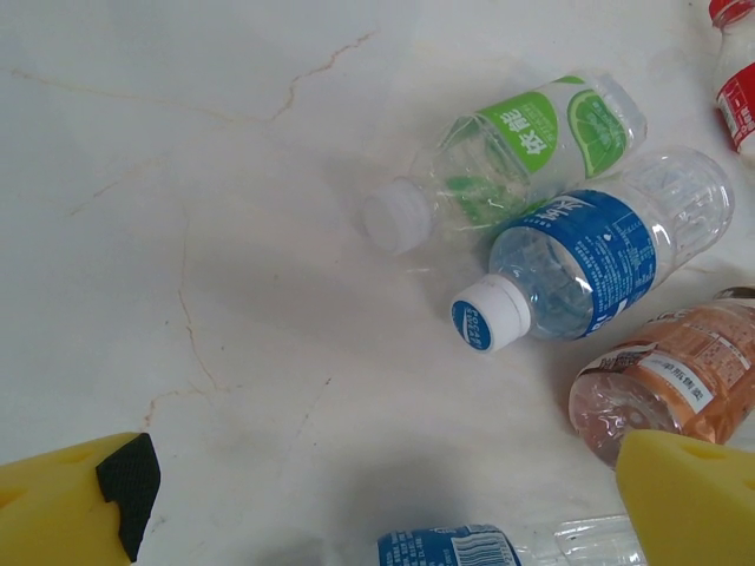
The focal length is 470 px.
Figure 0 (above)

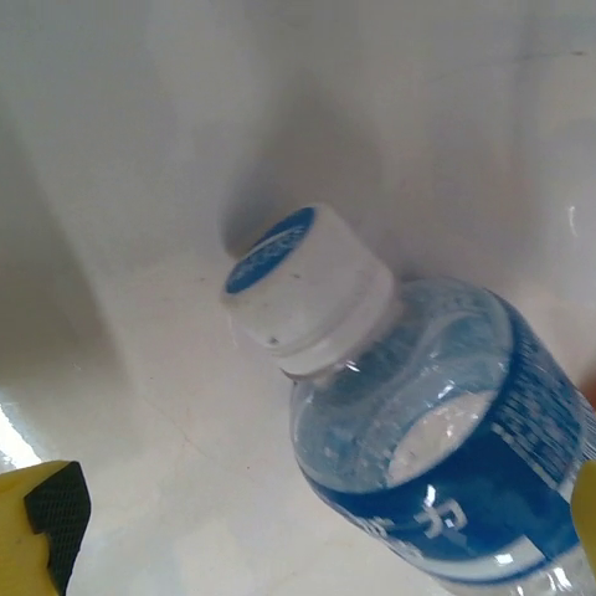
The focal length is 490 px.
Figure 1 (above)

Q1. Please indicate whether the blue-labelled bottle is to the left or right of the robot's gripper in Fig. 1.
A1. right

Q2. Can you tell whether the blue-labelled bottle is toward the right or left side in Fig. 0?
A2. right

